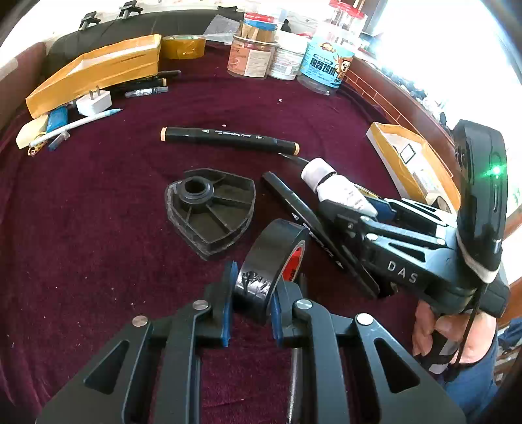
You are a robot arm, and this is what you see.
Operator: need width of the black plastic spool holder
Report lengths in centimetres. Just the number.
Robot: 6.4
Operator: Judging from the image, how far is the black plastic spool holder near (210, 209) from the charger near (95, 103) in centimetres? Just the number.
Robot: 22.3
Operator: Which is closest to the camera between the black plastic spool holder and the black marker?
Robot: black plastic spool holder
